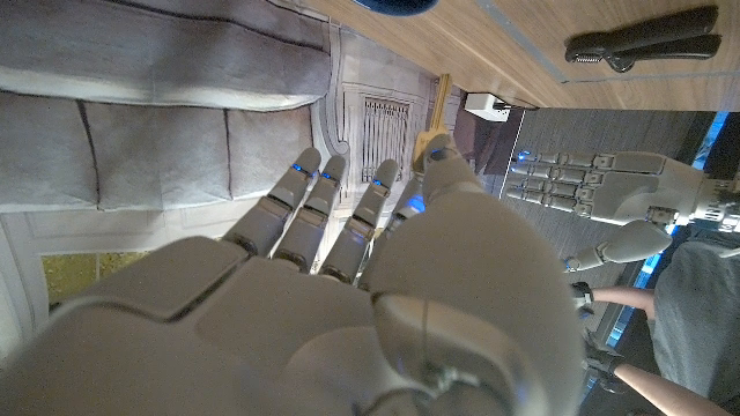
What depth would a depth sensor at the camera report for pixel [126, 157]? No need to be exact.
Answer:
40 cm
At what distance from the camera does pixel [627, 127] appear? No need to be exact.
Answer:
147 cm
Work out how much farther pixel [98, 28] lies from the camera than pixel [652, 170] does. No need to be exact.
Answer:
5 cm
